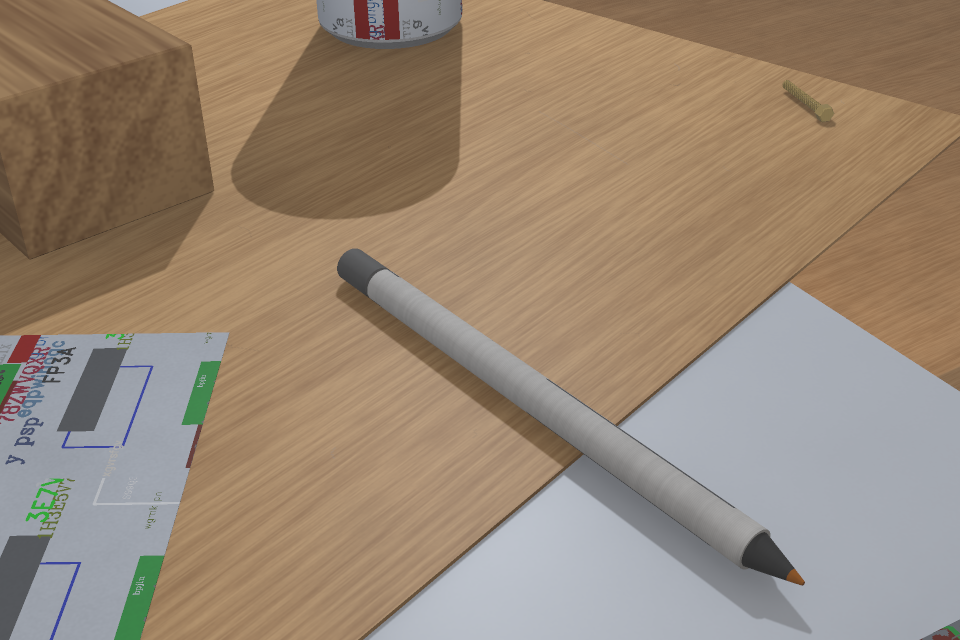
(1) What's the range from the camera to the surface at [662, 495]? [cm] Answer in a sentence.
Solution: I'd say 22.2 centimetres.
(2) hey which is further back, the pen at [574, 421] or the surface at [483, 271]
Answer in a sentence.
Solution: The farther one is the surface at [483, 271].
(3) For this image, determine the depth of the bolt at [819, 109]. [cm] Tell me briefly.
Solution: Roughly 36.7 centimetres from the viewpoint.
(4) Not the pixel distance, the real one: how far is the pen at [574, 421] from the bolt at [819, 109]? [cm] Answer in a sentence.
Solution: That's roughly 17.7 centimetres.
(5) Which one is farther, camera-wise: the surface at [722, 217] or the surface at [110, 388]? Answer in a sentence.
Solution: The surface at [722, 217] is the more distant one.
(6) Tell me the distance from the viewpoint to the surface at [83, 168]. [cm] Answer in a sentence.
Solution: Its depth is about 30.5 centimetres.
(7) how far is the surface at [861, 572] from the surface at [149, 487] in real life
[cm] Tell me briefly.
Solution: Approximately 13.6 centimetres.
(8) I want to know how far the surface at [861, 572] is from the camera. [cm] Tell me briefly.
Solution: Approximately 21.5 centimetres.
